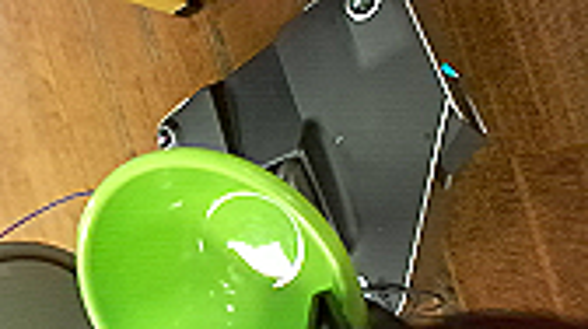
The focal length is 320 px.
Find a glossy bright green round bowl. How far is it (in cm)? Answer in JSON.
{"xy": [211, 250], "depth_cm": 17.5}
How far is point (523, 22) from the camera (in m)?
0.61
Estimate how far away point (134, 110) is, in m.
1.29
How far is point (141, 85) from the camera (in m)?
1.23
